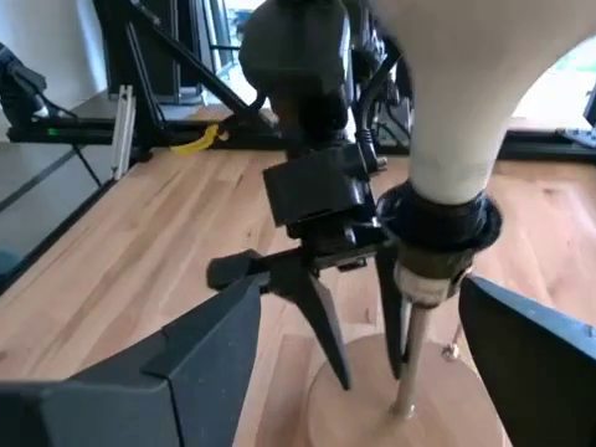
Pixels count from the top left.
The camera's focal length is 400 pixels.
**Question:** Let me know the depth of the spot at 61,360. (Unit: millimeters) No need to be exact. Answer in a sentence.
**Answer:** The camera sees the spot at 61,360 at a depth of 377 millimetres.

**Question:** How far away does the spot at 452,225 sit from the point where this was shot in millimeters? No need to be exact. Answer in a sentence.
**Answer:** Along the camera's viewing axis, the spot at 452,225 is 197 millimetres out.

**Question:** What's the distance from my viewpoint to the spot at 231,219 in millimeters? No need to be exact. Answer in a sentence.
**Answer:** The spot at 231,219 appears at a camera distance of 532 millimetres.

